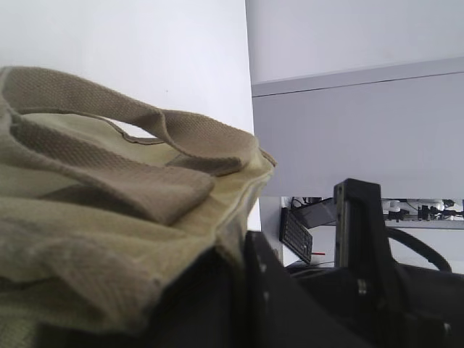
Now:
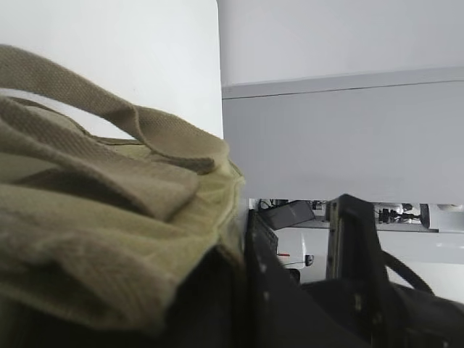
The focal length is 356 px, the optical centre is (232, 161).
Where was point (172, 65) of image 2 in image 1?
[203, 66]
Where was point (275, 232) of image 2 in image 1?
[309, 230]
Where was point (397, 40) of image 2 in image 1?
[434, 29]
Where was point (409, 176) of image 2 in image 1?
[450, 171]
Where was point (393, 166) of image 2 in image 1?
[433, 160]
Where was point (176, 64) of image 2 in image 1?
[206, 64]
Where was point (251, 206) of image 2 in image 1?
[283, 204]
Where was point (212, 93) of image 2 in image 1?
[242, 92]
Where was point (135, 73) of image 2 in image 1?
[167, 76]
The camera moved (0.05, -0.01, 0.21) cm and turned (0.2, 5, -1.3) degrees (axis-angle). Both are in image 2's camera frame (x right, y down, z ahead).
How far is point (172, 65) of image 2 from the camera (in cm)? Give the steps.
In image 1: (203, 66)
Lens distortion: small
Without the rotation = (203, 66) rotated by (-0.2, -5, 1.3) degrees = (174, 65)
Shift in x = 174 − 172 = 2 px, too small to triangulate
Depth by eye ≈ 51.6 cm
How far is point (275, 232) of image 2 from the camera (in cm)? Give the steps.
In image 1: (309, 230)
Lens distortion: small
Without the rotation = (309, 230) rotated by (-0.2, -5, 1.3) degrees = (275, 232)
Shift in x = 275 − 275 = 0 px, too small to triangulate
Depth by eye ≈ 152.3 cm
